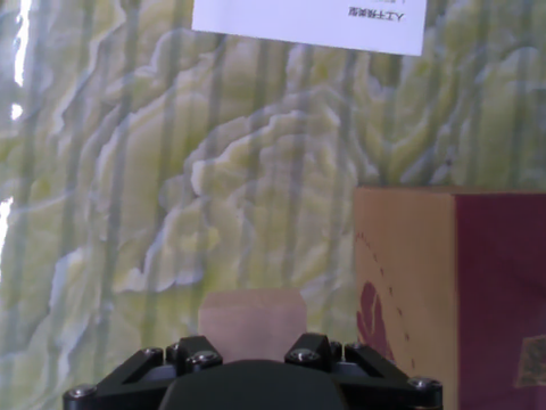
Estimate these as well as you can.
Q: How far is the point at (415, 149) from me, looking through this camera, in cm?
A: 46.5
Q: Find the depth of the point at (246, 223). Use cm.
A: 45.6
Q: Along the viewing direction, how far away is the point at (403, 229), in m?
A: 0.314
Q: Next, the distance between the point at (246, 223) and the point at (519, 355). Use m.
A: 0.255
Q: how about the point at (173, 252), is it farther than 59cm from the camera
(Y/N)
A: N
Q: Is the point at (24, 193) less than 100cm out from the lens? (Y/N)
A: Y
